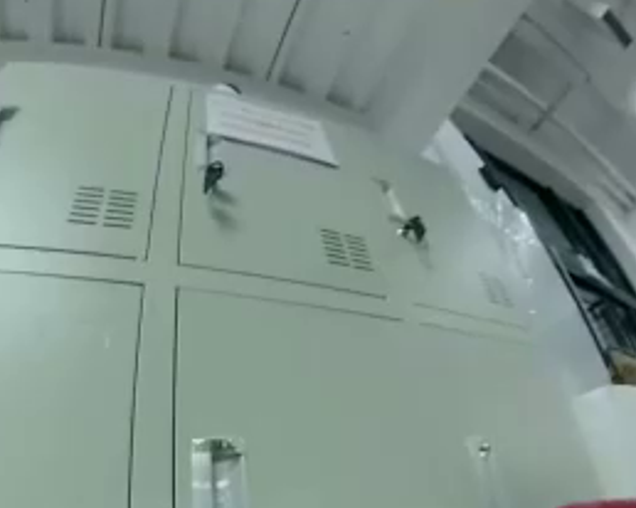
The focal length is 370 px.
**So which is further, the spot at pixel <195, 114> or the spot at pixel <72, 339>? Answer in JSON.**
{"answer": "spot at pixel <195, 114>"}

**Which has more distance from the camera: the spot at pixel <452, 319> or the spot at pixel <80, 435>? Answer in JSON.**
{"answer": "spot at pixel <452, 319>"}

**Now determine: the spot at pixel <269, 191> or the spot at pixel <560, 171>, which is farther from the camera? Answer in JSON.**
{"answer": "spot at pixel <560, 171>"}

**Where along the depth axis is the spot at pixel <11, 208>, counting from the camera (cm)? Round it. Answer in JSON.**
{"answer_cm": 32}

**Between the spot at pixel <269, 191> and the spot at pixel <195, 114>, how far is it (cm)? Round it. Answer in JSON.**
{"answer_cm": 20}

